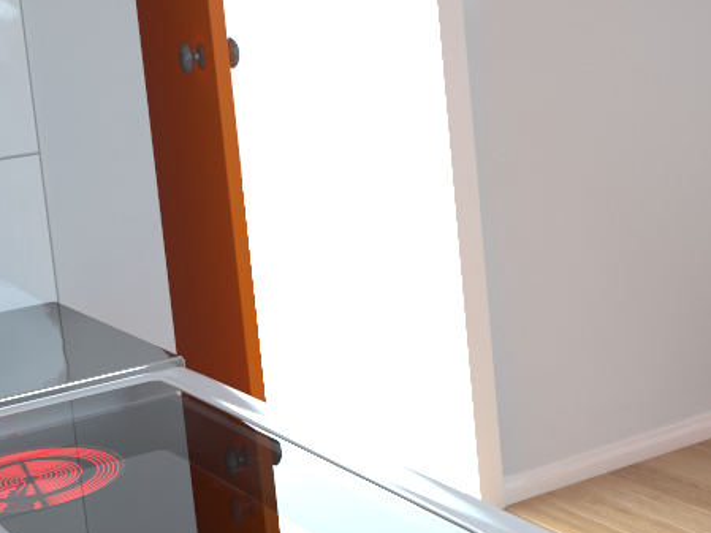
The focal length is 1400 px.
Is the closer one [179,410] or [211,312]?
[179,410]

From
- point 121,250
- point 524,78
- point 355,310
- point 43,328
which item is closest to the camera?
point 43,328

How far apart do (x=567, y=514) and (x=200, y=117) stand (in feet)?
5.47

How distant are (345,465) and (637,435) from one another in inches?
99.4

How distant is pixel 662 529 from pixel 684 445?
20.0 inches

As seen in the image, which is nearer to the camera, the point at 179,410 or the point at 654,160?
the point at 179,410

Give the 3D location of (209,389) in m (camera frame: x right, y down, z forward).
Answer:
(-0.13, 0.11, 1.24)

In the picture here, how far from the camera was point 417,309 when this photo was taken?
974 cm

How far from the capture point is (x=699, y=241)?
3459 mm

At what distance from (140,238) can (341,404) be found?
6111 millimetres

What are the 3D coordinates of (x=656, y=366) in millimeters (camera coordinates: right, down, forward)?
(720, 237, 3433)

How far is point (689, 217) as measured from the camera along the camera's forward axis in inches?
135

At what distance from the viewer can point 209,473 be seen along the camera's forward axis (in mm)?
1016

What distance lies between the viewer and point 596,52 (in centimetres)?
322

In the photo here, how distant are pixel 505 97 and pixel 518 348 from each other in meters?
0.57

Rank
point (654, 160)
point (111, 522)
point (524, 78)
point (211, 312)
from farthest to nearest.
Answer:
point (654, 160) → point (524, 78) → point (211, 312) → point (111, 522)

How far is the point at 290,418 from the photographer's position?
114cm

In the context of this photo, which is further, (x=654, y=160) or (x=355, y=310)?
(x=355, y=310)

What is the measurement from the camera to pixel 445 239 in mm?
12106

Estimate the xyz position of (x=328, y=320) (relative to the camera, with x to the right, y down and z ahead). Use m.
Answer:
(-0.19, 0.36, 9.66)

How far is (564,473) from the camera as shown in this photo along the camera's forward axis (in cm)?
329

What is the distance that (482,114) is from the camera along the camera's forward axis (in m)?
3.07

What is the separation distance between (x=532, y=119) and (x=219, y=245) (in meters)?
1.49
